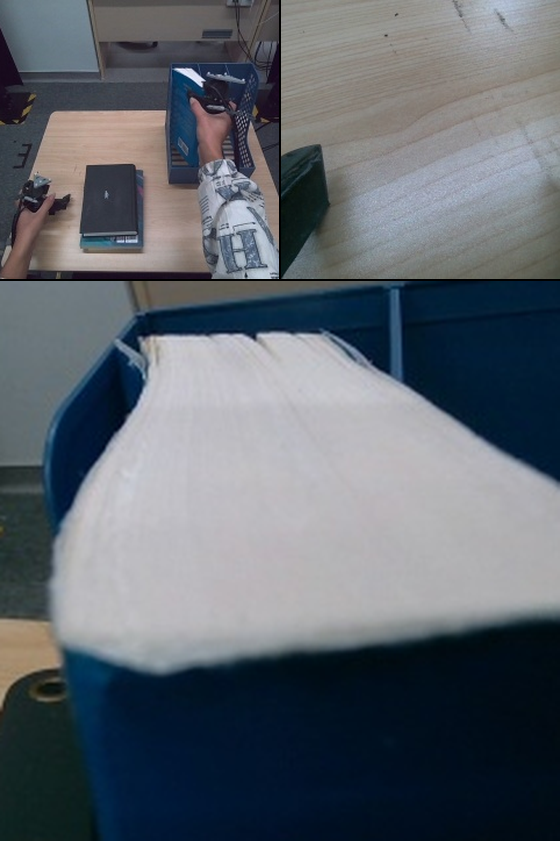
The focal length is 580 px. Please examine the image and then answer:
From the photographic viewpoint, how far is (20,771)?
0.06 metres

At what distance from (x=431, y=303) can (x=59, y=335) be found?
138.8 cm

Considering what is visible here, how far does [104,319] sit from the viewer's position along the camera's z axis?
131.6 centimetres

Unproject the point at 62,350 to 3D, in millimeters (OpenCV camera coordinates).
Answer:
(-544, -527, 1370)

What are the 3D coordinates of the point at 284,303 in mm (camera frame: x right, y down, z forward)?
(1, -82, 184)

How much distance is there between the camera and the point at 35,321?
1.32 metres

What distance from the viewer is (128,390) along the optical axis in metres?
0.18

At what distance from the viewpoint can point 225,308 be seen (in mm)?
188

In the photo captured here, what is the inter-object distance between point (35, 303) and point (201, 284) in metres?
0.40

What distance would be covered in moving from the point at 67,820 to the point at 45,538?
1.58 m

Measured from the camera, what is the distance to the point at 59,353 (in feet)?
4.52

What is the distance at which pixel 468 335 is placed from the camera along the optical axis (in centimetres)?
18.4

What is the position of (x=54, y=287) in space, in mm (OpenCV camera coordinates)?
(-523, -637, 1266)

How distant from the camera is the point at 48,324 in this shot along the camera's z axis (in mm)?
1325

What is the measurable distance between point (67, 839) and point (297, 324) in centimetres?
17.1

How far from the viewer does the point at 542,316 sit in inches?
7.02
